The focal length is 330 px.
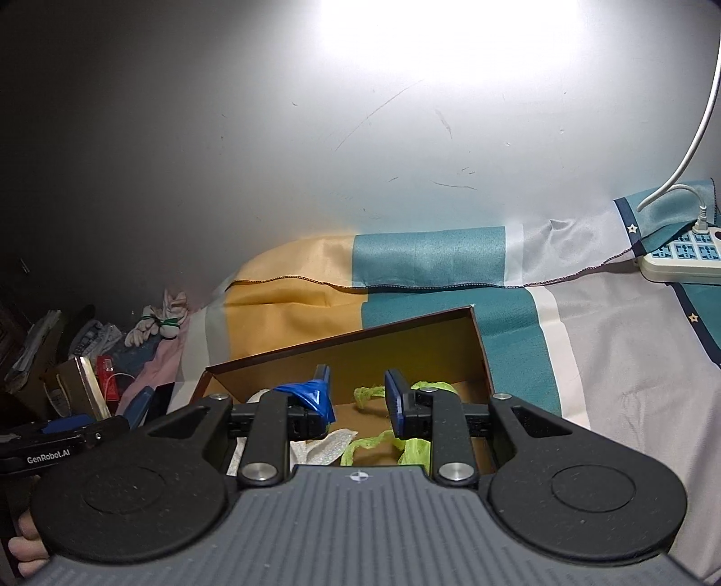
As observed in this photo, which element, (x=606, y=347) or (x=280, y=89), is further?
(x=280, y=89)

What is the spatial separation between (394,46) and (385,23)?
0.120 feet

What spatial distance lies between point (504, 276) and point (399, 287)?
157 mm

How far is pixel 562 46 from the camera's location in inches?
11.35

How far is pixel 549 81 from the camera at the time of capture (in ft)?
1.074

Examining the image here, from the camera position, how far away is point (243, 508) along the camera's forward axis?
0.149ft

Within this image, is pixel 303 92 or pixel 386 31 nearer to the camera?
pixel 386 31

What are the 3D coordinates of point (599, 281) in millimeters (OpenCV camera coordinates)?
(318, -15, 367)

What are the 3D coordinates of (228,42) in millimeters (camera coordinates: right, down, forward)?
(-199, -376, 370)

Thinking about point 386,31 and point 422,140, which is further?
point 422,140

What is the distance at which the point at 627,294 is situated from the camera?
33.0 cm

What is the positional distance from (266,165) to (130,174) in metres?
0.340

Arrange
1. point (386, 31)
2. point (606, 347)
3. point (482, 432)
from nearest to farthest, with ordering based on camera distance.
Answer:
point (482, 432), point (606, 347), point (386, 31)

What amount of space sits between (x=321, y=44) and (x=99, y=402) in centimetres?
82.9

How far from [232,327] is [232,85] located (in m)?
0.391

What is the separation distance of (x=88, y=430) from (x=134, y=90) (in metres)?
0.588

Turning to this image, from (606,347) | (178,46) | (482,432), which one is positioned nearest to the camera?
(482,432)

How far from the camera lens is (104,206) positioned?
62.3 centimetres

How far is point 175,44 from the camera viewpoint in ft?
1.220

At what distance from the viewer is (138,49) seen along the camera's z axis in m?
0.375

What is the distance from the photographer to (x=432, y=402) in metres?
0.094

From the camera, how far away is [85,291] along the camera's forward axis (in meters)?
0.864

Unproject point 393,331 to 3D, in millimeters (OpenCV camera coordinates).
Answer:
(31, 38, 325)
